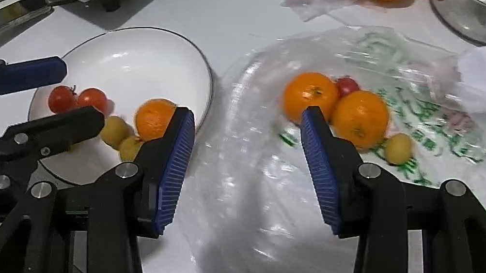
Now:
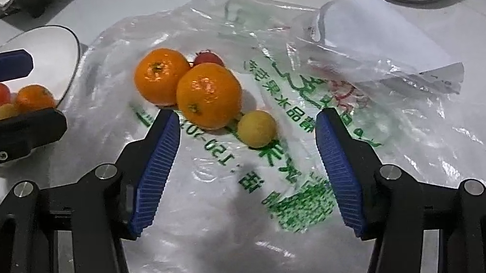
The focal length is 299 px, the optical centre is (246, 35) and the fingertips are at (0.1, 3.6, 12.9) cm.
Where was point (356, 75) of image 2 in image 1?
[475, 107]
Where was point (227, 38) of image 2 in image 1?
[365, 67]
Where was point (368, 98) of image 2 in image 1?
[475, 124]
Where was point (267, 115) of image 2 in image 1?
[407, 137]
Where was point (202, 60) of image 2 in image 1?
[352, 86]
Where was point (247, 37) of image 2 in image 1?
[390, 68]
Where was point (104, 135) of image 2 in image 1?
[253, 154]
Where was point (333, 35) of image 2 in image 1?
[465, 75]
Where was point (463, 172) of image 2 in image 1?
out of view
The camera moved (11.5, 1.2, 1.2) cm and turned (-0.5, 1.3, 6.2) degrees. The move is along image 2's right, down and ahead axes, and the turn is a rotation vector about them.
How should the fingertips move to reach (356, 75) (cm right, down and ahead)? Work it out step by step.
Same point in image 1: (475, 107)
Lens distortion: too large to triangulate
Depth by eye ~ 17.5 cm
Right of the camera ~ 6.8 cm
Down from the camera ~ 2.5 cm
From the fingertips = (right, down, depth) - fingertips = (6.8, 2.5, 17.5) - (0.1, 3.6, 12.9) = (6.7, -1.1, 4.6) cm
Between the fingers? no
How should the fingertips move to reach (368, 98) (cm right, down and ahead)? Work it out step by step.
Same point in image 1: (475, 124)
Lens distortion: too large to triangulate
Depth by eye ~ 18.6 cm
Right of the camera ~ 8.2 cm
Down from the camera ~ 4.2 cm
From the fingertips = (right, down, depth) - fingertips = (8.2, 4.2, 18.6) - (0.1, 3.6, 12.9) = (8.1, 0.6, 5.7) cm
Between the fingers? no
